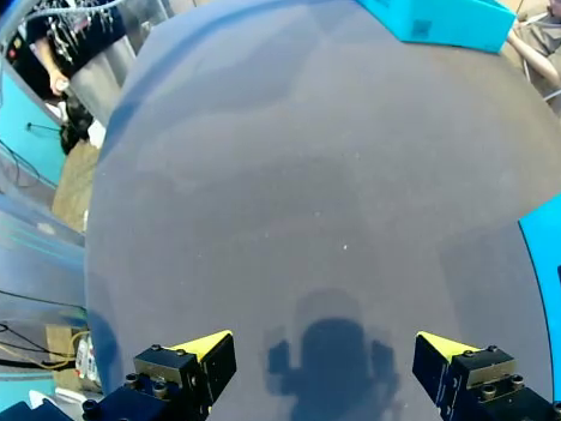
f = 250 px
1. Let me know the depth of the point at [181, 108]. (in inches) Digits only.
15.8
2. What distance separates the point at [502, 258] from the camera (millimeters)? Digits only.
213
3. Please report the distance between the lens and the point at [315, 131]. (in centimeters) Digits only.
32.4
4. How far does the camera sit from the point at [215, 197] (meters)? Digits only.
0.311
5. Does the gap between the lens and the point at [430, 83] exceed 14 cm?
yes
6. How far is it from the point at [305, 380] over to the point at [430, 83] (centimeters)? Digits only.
47.3
